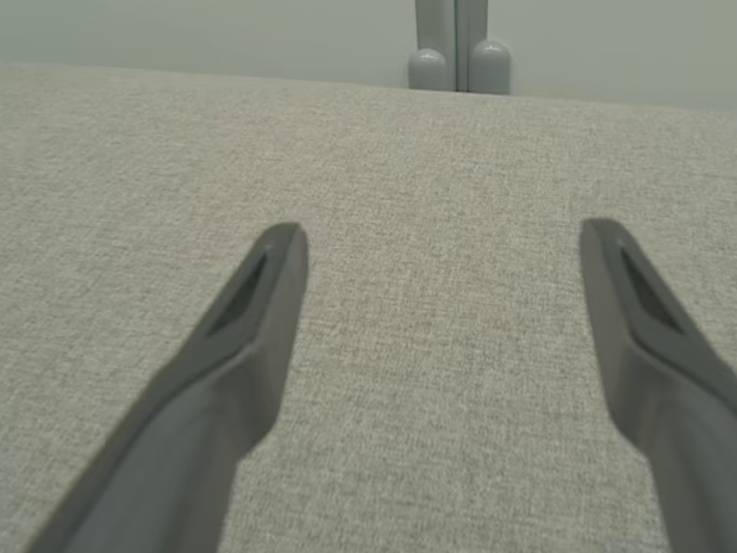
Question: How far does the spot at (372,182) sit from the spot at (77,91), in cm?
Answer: 18.8 cm

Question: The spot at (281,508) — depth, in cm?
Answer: 17.7 cm

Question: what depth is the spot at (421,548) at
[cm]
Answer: 16.8 cm

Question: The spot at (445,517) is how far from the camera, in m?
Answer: 0.172 m

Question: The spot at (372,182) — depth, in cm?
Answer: 27.1 cm

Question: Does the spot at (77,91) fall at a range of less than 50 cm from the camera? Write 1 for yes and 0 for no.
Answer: 1

